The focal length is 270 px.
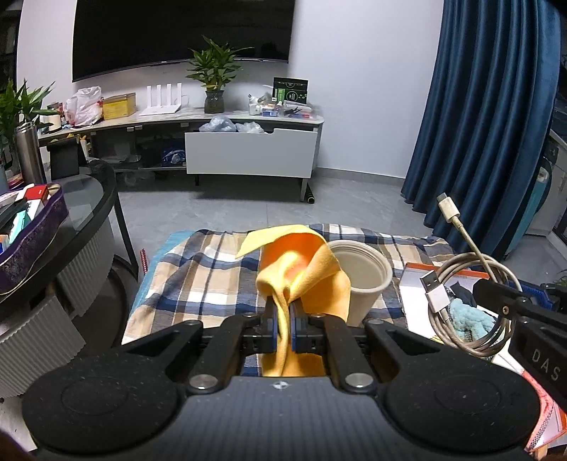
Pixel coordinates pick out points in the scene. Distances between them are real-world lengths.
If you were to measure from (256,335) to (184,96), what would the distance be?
5.261 ft

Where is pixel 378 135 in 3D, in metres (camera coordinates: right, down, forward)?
(0.623, -0.696, 1.555)

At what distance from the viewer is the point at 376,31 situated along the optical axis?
112.1cm

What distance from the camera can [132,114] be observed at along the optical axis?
1.220 metres

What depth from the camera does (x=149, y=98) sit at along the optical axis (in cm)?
125.7

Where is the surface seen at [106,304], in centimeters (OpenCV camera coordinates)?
(-57.7, 20.4, 71.0)

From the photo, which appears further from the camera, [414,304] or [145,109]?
[145,109]

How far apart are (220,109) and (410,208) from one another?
49.81 inches

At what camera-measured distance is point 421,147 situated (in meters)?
1.396

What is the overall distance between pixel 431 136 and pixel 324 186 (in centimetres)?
75.3

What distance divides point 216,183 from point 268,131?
498 millimetres

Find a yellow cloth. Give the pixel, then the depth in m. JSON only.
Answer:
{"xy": [301, 270], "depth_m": 0.142}

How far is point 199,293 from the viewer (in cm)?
35.9

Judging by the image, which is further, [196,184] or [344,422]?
[196,184]

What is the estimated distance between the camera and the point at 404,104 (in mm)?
1404

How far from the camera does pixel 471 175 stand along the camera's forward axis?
1.008m

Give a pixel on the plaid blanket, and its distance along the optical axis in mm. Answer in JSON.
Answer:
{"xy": [198, 284], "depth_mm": 373}

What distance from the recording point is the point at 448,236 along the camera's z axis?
115.3cm

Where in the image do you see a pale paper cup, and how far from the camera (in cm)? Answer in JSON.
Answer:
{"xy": [365, 280], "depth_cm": 31.7}

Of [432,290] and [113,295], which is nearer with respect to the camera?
[432,290]
